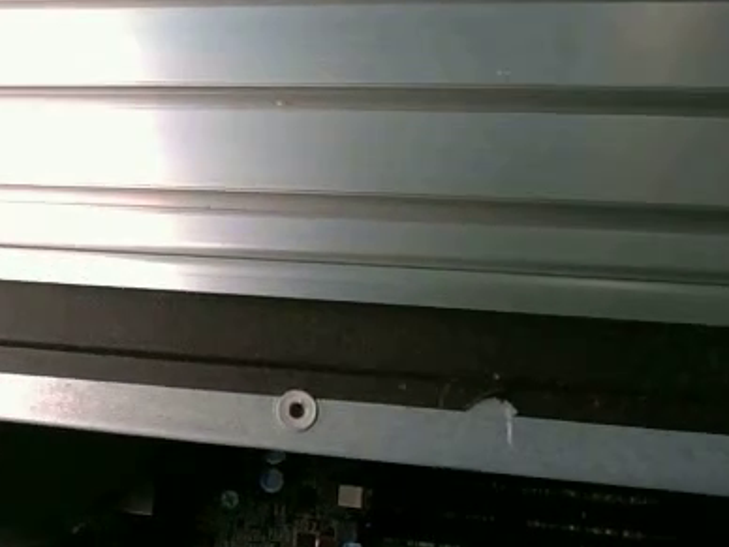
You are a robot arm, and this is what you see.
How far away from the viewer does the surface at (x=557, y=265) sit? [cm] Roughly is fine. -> ~25 cm
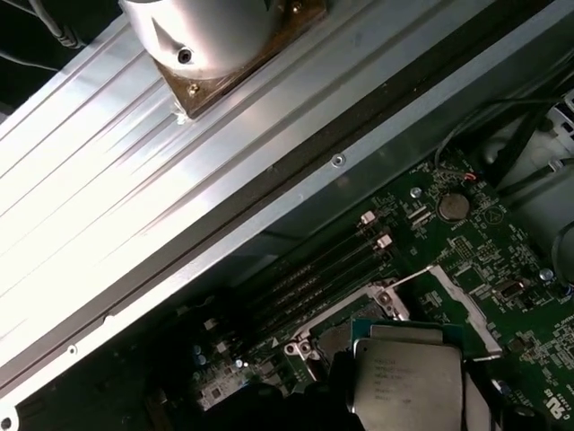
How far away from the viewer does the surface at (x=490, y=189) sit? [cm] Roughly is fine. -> ~25 cm
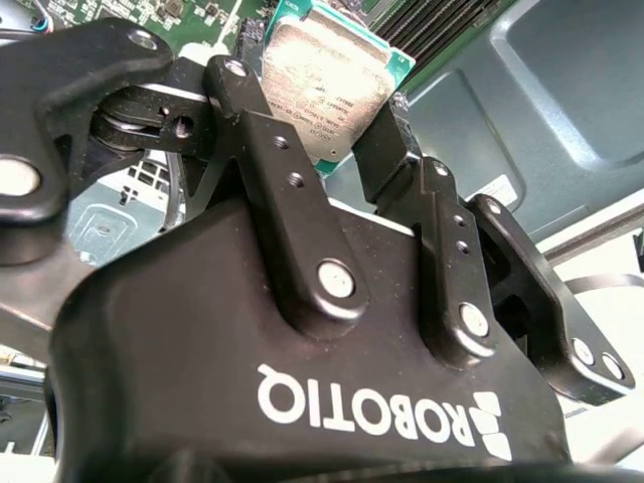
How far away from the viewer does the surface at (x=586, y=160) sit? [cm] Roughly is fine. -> ~16 cm
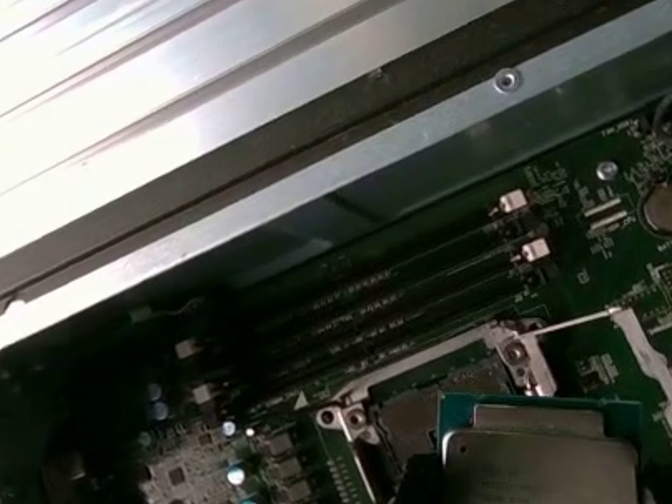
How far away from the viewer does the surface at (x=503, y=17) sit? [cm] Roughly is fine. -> ~12 cm
